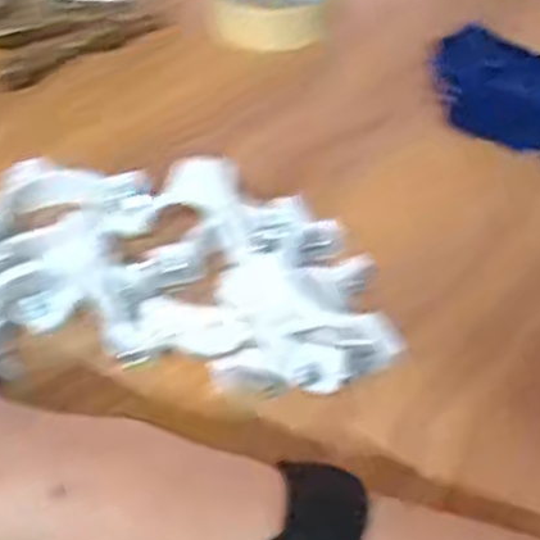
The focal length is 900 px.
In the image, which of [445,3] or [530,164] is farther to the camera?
[445,3]

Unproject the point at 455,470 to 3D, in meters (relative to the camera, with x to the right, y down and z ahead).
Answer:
(0.072, 0.077, 0.349)

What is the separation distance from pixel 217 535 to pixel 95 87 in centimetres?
37.9

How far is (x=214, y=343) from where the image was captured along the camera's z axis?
378 millimetres

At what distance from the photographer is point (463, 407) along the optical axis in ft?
1.22

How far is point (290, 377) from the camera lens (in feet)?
1.22

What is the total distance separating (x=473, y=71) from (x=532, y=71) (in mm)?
36

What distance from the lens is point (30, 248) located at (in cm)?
41.5

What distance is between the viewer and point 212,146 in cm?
53.7

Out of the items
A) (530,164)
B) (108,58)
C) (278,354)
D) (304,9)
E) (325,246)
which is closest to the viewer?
(278,354)

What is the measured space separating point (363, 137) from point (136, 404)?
21.9 centimetres

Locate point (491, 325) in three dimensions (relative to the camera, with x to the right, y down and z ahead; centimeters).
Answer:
(10.0, 2.5, 40.2)

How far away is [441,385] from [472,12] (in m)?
0.44

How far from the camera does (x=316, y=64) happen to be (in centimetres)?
59.0

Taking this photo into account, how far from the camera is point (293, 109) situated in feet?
1.81

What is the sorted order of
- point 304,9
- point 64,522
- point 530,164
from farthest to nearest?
1. point 304,9
2. point 530,164
3. point 64,522

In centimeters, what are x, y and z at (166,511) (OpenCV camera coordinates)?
(-2.6, 6.0, 23.6)

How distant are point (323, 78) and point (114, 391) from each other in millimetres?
279

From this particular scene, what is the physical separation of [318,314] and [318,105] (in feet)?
0.66

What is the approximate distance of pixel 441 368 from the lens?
1.268 feet

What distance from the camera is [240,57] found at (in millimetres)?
590

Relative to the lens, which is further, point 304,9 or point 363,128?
point 304,9
